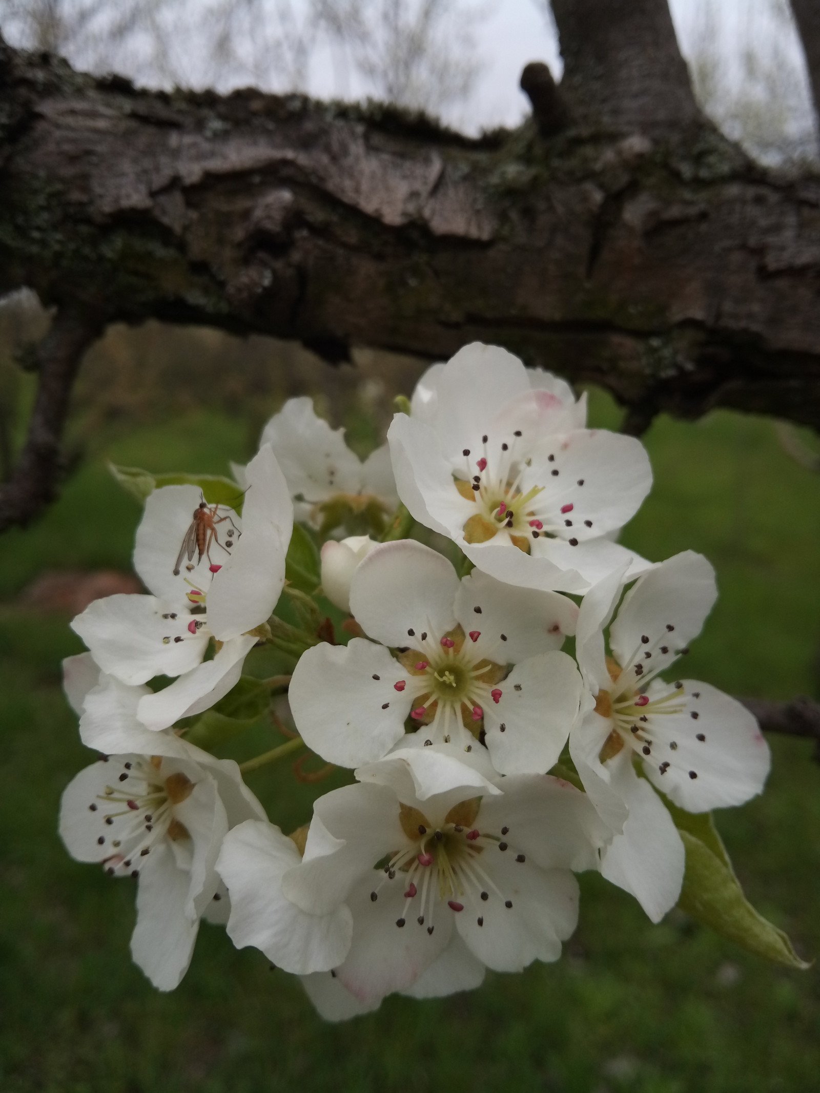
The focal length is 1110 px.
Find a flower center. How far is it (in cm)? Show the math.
Pixel: (446, 865)
Opposite edges: (371, 894), (506, 842)
Span in the image = sqrt((506 - 371)^2 + (894 - 842)^2) = 145 px
Physical span: about 1.6 cm
Distance = focal length * physical span / span in the image = 1110 * 1.6 / 145 = 12.2 cm
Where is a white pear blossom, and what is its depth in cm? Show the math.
Pixel: (658, 725)
Opposite edges: (652, 571), (661, 915)
Span in the image = sqrt((661 - 652)^2 + (915 - 571)^2) = 344 px
Physical span: about 4.0 cm
Distance = focal length * physical span / span in the image = 1110 * 4.0 / 344 = 12.9 cm
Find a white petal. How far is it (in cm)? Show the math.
Pixel: (254, 554)
Opposite edges: (230, 637), (269, 447)
Span in the image = sqrt((269 - 230)^2 + (637 - 447)^2) = 194 px
Physical span: about 2.0 cm
Distance = focal length * physical span / span in the image = 1110 * 2.0 / 194 = 11.4 cm
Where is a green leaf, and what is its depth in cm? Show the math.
Pixel: (726, 898)
Opposite edges: (676, 817), (800, 968)
Span in the image = sqrt((800 - 676)^2 + (968 - 817)^2) = 195 px
Physical span: about 2.2 cm
Distance = focal length * physical span / span in the image = 1110 * 2.2 / 195 = 12.5 cm
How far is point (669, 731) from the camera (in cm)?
13.2
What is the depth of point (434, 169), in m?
0.16
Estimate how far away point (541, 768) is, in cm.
11.1
